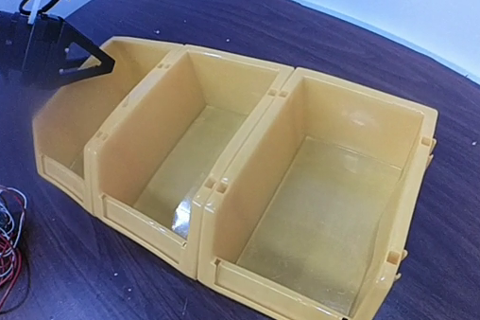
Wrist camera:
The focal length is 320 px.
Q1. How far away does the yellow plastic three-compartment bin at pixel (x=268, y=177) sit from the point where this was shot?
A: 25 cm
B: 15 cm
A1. A

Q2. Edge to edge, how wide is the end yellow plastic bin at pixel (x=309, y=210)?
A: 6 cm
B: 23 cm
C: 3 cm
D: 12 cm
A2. D

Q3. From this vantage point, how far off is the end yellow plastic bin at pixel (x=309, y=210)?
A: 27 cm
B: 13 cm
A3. A

